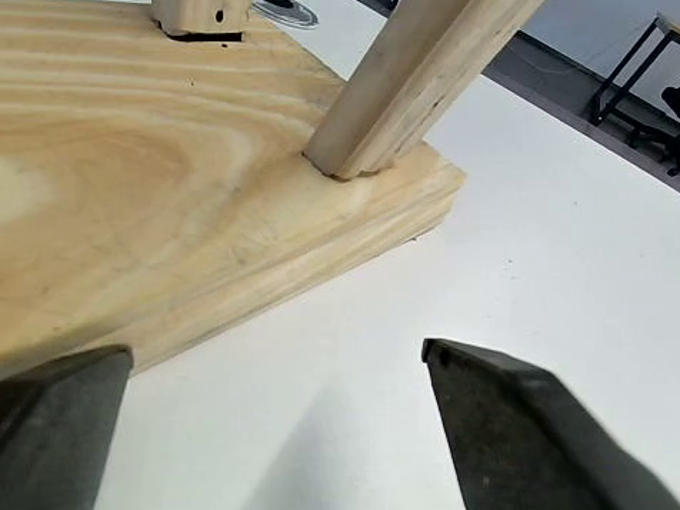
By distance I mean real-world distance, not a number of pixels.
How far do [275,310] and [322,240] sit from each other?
2.8 centimetres

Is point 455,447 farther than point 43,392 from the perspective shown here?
Yes

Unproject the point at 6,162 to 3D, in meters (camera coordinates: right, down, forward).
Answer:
(-0.084, -0.024, 0.104)

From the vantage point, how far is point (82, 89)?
13.9 centimetres

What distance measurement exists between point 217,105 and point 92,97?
0.043 metres

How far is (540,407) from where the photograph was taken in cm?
6.5

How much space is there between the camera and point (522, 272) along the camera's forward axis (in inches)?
8.02

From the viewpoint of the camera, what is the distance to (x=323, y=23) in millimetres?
341

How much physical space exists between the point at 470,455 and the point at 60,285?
90 millimetres

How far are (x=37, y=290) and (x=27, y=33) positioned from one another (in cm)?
11.9

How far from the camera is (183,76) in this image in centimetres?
16.9

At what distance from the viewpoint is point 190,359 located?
11.7 centimetres

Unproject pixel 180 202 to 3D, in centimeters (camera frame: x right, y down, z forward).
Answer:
(-4.5, -1.5, 11.9)

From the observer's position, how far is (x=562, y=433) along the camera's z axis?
0.060 m

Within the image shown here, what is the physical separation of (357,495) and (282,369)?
0.040m

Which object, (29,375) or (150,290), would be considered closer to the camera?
(29,375)

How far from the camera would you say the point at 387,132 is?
0.147 m

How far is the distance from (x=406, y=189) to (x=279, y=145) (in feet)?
0.163

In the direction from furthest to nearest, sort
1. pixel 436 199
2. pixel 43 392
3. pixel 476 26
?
1. pixel 436 199
2. pixel 476 26
3. pixel 43 392

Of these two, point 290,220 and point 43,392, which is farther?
point 290,220

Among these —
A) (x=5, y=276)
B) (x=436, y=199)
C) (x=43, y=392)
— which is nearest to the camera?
(x=43, y=392)

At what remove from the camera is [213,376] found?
0.116 metres

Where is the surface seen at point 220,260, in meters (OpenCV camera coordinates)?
(-0.031, 0.001, 0.110)
